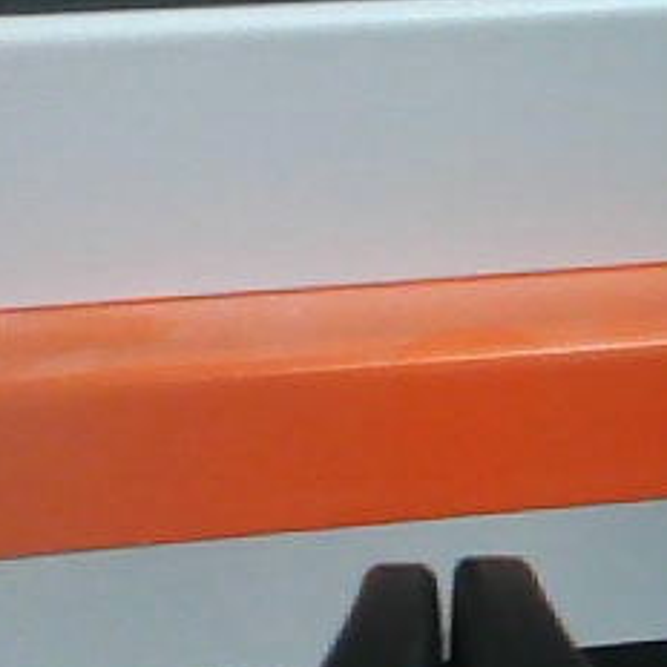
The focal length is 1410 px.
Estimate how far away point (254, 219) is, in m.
0.179
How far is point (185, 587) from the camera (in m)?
0.196
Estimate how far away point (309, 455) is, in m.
0.170
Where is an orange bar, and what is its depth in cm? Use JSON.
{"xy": [478, 395], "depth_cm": 17.0}
